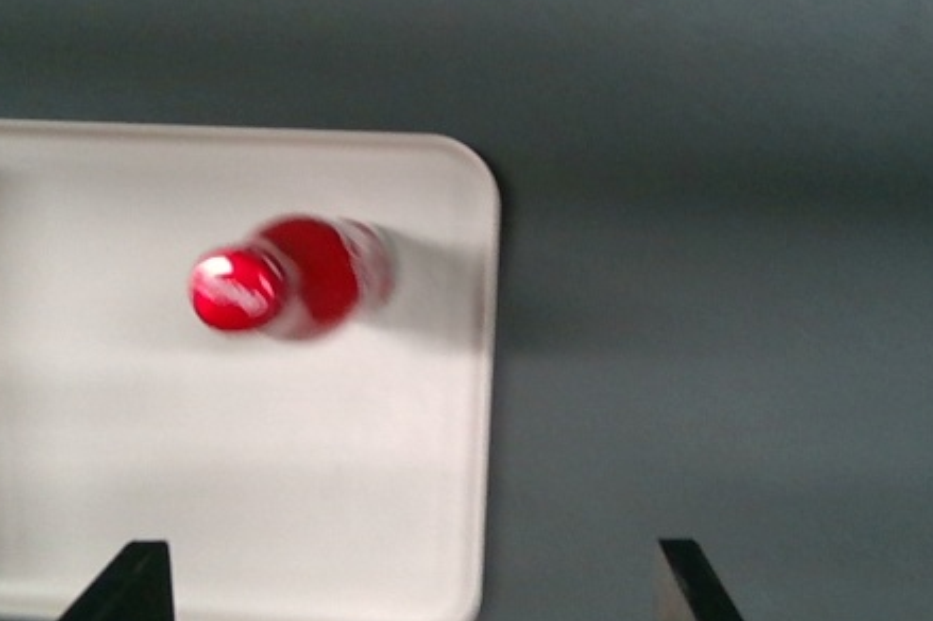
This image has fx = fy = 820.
### Measure the sideways offset of the bottle from the jaws. Use centimeters.
left 4

### If the hand keeps moving straight where it points, how far until the fingertips are level with the bottle (centimeters)?
13

### In the wrist image, what vertical offset does the bottle have from the end effector's pointing axis (centimeters)?
up 4

